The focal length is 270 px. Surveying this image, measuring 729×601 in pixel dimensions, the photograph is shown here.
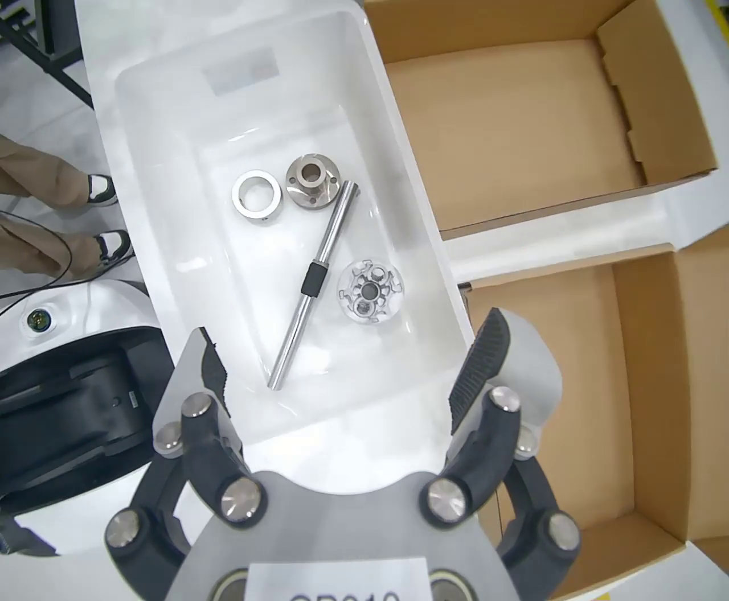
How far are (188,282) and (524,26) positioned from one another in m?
0.470

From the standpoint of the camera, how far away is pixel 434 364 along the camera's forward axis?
29.3 cm

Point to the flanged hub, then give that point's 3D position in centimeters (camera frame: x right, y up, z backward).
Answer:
(312,181), at (-4.6, 11.9, -27.6)

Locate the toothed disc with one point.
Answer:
(369, 291)

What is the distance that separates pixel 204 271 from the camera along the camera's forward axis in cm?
29.0

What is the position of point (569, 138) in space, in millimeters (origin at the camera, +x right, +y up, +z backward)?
(243, 184, -293)

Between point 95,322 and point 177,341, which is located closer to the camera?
point 177,341

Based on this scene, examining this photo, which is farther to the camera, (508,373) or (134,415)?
(134,415)

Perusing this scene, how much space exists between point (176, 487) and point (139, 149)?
0.360 metres

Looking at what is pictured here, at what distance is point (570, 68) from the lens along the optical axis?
295 mm

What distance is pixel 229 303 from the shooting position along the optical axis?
0.291 m

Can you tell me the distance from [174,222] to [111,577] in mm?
827

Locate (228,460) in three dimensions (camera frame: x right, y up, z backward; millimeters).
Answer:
(-33, -41, -68)

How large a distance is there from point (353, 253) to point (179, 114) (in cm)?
25.0

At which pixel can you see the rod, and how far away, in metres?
(314, 278), 0.279 metres

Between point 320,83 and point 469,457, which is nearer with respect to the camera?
point 469,457

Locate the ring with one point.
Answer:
(256, 196)

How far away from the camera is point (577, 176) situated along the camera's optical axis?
29.2 centimetres

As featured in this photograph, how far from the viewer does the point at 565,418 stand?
0.295 metres

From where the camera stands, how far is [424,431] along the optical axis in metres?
0.292

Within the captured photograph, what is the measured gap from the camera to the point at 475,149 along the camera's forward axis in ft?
0.958
